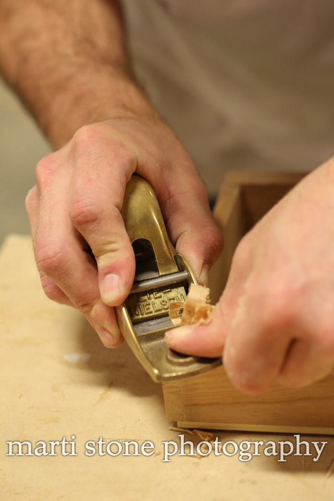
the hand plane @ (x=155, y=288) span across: 1.7 in
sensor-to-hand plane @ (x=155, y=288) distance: 14.4 in
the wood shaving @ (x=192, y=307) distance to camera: 13.3 in
